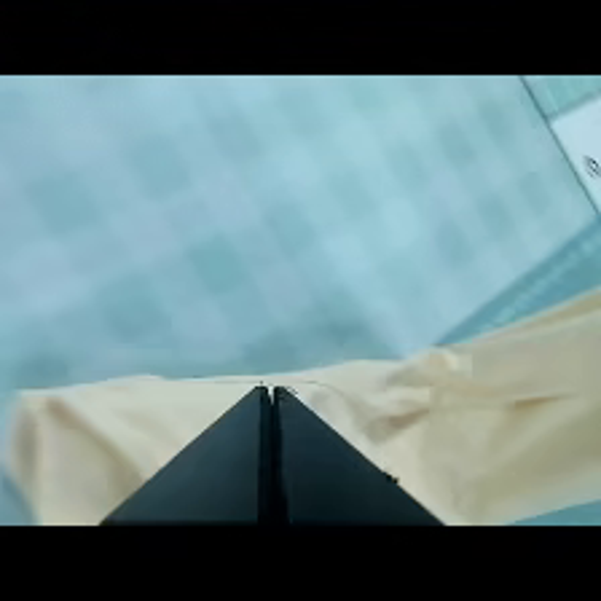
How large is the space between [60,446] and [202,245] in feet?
0.554

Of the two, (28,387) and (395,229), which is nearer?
(28,387)

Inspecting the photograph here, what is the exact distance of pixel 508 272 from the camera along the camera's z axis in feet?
2.065

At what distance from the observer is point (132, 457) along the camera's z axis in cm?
41.0

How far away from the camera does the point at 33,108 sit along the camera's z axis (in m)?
0.426

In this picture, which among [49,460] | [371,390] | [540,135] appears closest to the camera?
[49,460]

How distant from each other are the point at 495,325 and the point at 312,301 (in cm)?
20.3

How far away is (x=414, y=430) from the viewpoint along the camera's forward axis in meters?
0.525

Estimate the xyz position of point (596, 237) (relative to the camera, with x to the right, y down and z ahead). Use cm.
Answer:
(35.4, -8.2, 71.9)

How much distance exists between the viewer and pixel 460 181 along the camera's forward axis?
62.3 centimetres

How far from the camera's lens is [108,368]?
41.4 centimetres

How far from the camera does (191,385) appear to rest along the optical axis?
1.439 ft

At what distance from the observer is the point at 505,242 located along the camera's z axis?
2.091 feet

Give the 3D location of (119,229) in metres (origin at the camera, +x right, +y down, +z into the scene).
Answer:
(-0.109, -0.055, 0.437)

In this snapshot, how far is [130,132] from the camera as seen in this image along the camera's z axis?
45.7 centimetres

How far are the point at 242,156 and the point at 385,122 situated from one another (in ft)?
0.527

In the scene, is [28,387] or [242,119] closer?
[28,387]

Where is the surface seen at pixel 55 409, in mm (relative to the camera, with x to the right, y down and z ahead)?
(-137, 60, 393)

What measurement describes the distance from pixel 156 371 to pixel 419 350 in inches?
9.18

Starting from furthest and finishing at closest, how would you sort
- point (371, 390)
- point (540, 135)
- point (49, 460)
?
1. point (540, 135)
2. point (371, 390)
3. point (49, 460)

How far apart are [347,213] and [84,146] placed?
218 mm

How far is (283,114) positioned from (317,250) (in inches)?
4.63

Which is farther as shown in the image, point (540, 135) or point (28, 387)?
point (540, 135)
